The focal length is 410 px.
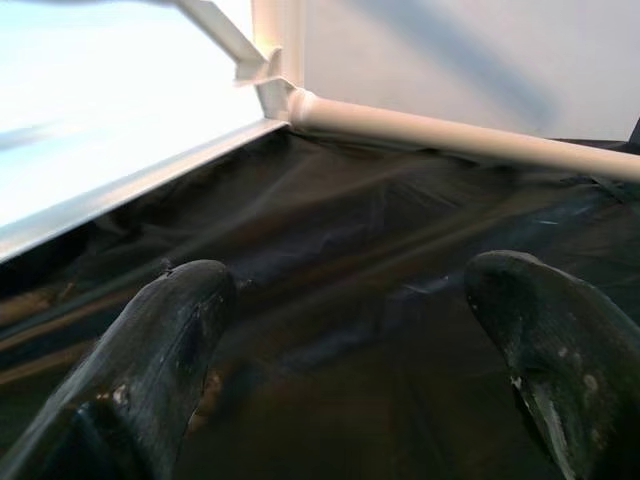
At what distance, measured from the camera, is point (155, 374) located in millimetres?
62

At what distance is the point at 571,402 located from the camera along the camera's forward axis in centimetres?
6.4

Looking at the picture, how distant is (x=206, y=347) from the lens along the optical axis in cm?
8.0

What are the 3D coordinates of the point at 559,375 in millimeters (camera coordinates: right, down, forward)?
(39, 23, 66)

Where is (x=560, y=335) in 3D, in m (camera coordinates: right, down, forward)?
(0.041, 0.017, 0.068)

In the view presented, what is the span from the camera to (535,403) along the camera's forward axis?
7.0 centimetres

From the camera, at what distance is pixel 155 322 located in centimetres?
6.8

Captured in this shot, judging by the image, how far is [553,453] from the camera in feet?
0.221

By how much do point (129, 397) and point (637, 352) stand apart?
0.072m

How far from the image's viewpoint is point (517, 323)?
7.8cm

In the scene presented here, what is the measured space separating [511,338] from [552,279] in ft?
0.051

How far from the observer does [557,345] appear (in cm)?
6.8

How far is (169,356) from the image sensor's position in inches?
2.57

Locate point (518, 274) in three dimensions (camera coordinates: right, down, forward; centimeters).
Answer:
(3.8, 0.7, 7.6)

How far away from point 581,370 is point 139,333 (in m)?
0.070
